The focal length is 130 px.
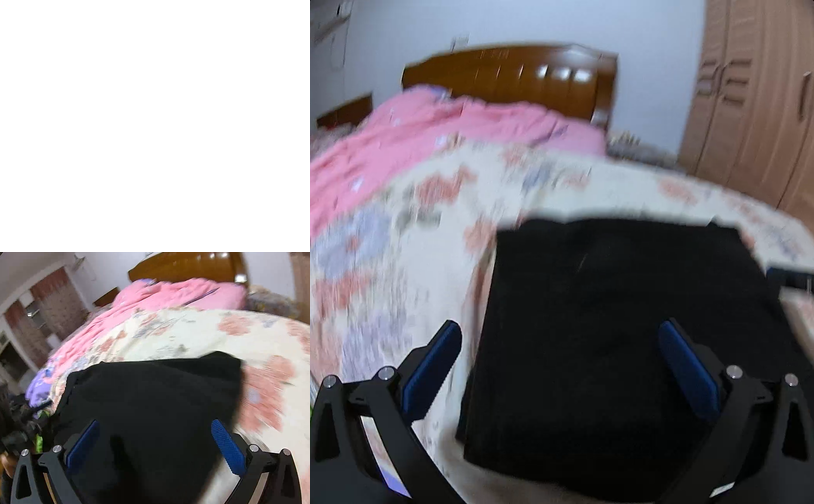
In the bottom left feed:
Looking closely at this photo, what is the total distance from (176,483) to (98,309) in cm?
399.1

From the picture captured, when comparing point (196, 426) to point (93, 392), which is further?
point (93, 392)

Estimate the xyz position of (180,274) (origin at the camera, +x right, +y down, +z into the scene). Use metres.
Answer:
(0.319, -1.308, 1.306)

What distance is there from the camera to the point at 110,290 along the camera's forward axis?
253.3 cm

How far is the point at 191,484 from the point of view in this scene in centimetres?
9.2

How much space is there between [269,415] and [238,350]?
136 mm

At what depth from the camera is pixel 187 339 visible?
0.980ft

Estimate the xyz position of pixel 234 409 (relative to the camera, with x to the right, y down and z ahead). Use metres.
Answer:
(0.085, 0.033, 0.121)

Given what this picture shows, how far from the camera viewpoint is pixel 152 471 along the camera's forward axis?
0.344 ft

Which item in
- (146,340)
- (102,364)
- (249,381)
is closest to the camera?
(249,381)

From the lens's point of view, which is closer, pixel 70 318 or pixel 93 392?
pixel 93 392

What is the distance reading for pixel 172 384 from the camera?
0.499ft

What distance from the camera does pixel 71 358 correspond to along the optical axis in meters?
0.717

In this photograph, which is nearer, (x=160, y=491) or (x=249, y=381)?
(x=160, y=491)

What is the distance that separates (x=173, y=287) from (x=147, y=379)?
137.6cm

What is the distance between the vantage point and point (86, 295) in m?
3.178

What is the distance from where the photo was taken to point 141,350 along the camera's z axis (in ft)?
1.138

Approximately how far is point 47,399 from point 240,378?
868 millimetres

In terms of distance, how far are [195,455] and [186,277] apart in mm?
1799

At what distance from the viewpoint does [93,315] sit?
307.6cm

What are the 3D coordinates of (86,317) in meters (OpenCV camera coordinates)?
(-2.132, -1.904, 3.522)

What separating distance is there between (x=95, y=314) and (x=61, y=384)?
3233mm

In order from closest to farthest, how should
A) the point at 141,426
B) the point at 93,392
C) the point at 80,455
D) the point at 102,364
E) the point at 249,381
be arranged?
the point at 80,455 < the point at 141,426 < the point at 249,381 < the point at 93,392 < the point at 102,364
